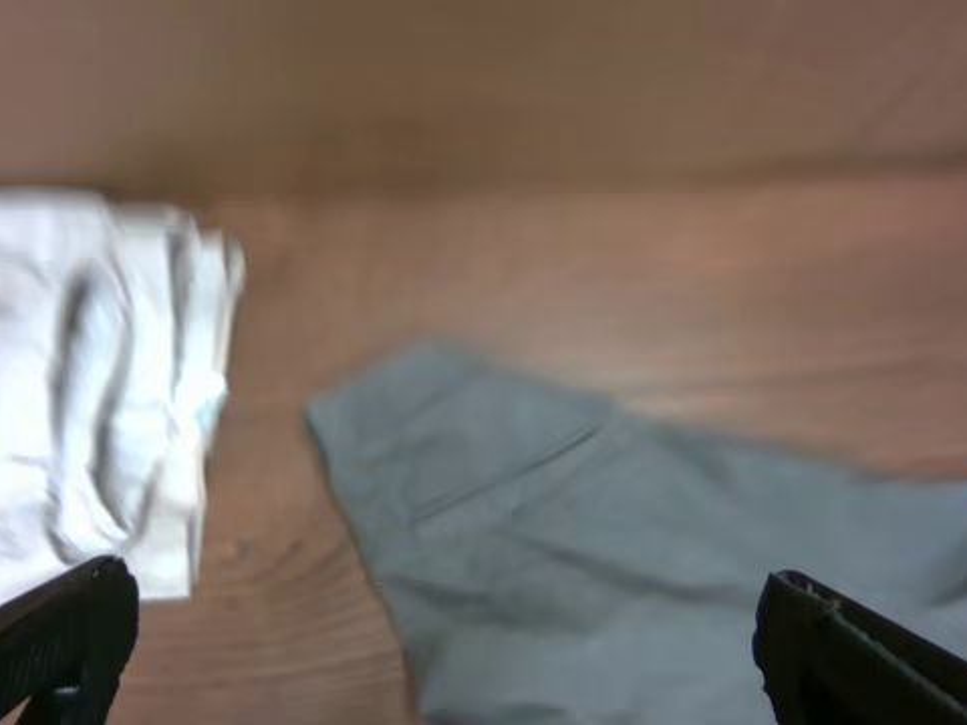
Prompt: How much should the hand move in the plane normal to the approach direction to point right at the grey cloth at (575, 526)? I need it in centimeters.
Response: It's 8.2 centimetres right and 21.1 centimetres down in the gripper's frame.

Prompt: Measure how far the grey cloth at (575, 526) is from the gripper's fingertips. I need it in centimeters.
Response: Around 35.0 centimetres, I'd say.

